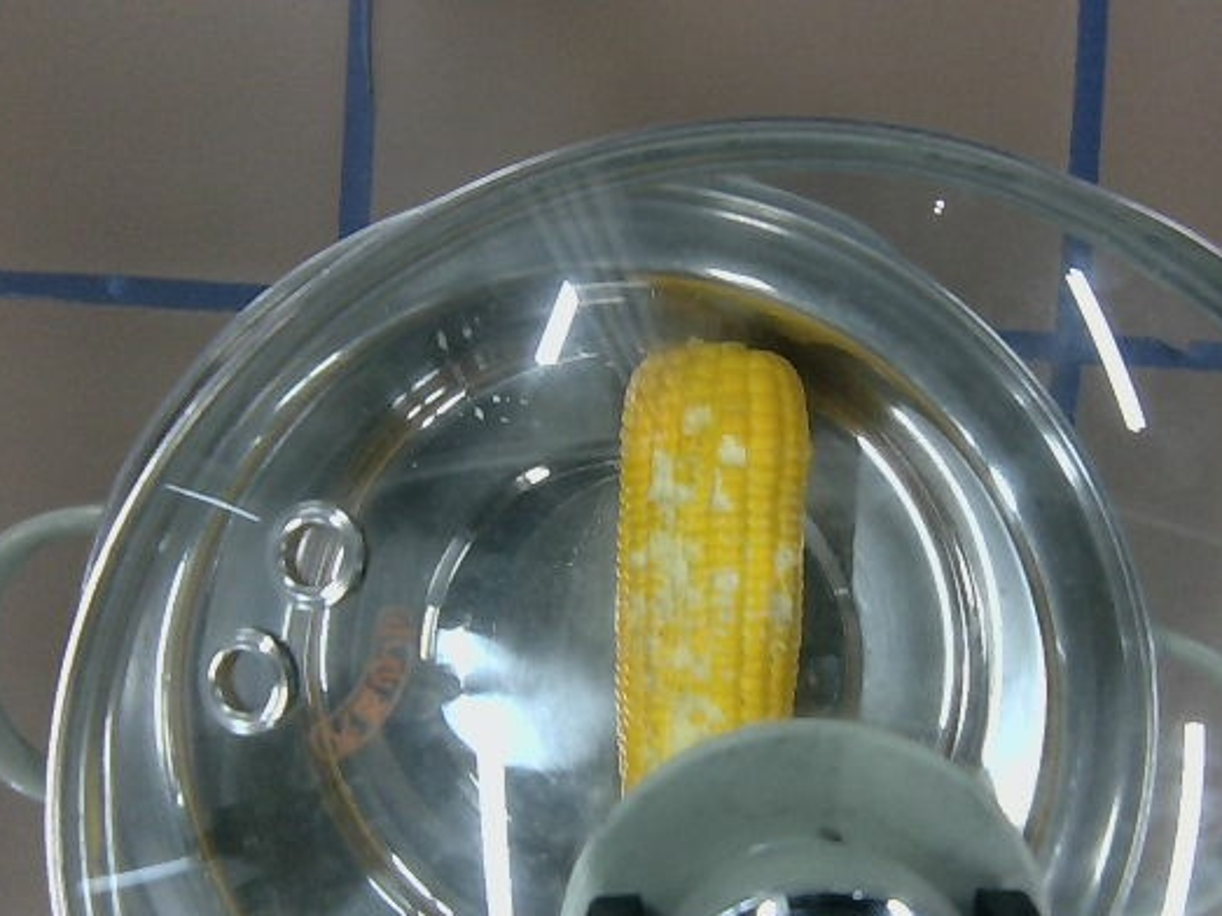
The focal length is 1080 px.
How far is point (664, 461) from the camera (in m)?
0.28
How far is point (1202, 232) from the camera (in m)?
0.36
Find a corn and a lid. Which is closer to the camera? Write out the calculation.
Corn: pixel (713, 461), depth ~ 27.5 cm
Lid: pixel (1167, 594), depth ~ 37.0 cm
Compare the depths: 27.5 < 37.0
Answer: corn
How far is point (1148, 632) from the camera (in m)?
0.25
